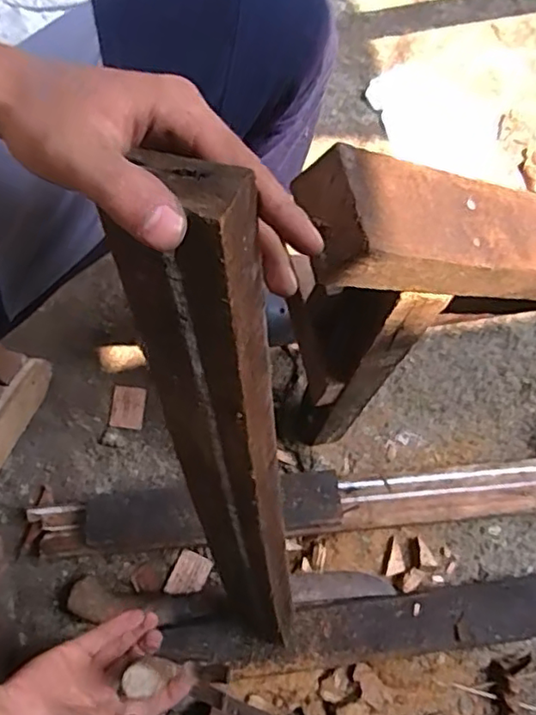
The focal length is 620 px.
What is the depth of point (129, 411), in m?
0.799
